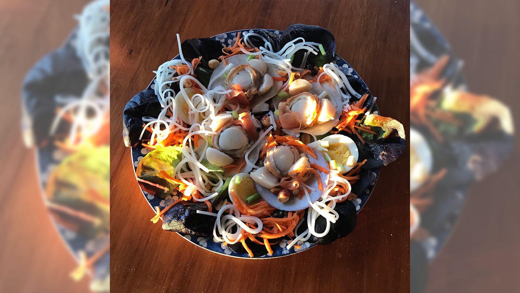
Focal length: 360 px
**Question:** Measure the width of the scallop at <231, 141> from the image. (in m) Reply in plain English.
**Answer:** About 0.044 m, judging by the image.

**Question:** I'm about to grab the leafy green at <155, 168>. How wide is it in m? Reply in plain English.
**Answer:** My estimate is 0.058 m.

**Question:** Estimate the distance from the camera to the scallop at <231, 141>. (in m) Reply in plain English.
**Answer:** Close to 0.413 m.

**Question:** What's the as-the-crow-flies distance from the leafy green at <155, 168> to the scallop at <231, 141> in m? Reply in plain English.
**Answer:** Somewhere around 0.091 m.

